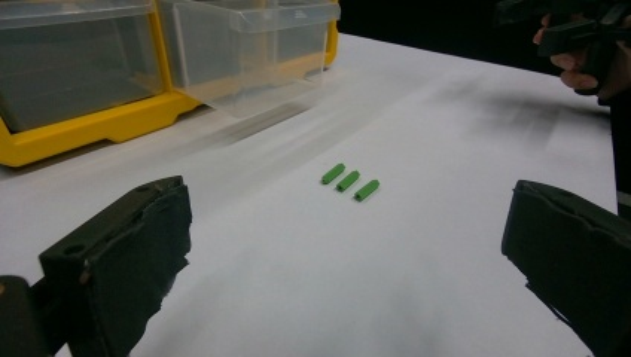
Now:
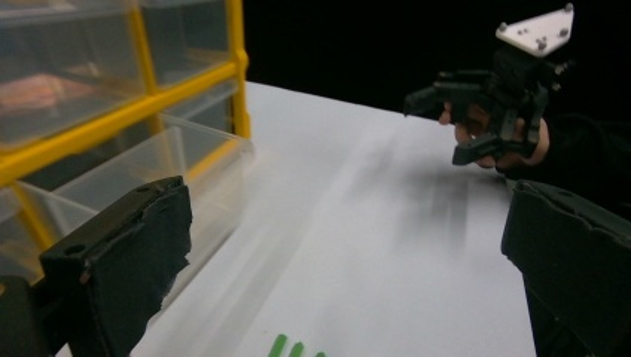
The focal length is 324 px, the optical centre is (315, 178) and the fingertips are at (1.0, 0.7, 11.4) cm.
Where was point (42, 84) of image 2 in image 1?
out of view
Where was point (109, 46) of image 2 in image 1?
out of view
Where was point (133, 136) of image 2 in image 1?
[240, 4]
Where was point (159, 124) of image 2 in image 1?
[263, 1]
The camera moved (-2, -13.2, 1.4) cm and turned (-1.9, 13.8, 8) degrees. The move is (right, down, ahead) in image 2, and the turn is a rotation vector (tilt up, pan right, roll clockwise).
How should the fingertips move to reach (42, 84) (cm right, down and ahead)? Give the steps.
In image 1: out of view, so can't triangulate
Estimated depth ~ 19.9 cm
Right of the camera ~ -17.0 cm
Down from the camera ~ -5.9 cm
Offset = (right, down, depth) - fingertips = (-17.0, -5.9, 19.9) - (1.0, 0.7, 11.4) = (-18.0, -6.6, 8.5) cm
Between the fingers? no
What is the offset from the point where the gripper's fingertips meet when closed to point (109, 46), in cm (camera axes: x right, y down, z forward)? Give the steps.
In image 1: out of view, so can't triangulate
Estimated depth ~ 23.1 cm
Right of the camera ~ -14.9 cm
Down from the camera ~ -9.5 cm
Offset = (right, down, depth) - fingertips = (-14.9, -9.5, 23.1) - (1.0, 0.7, 11.4) = (-15.9, -10.2, 11.7) cm
Between the fingers? no
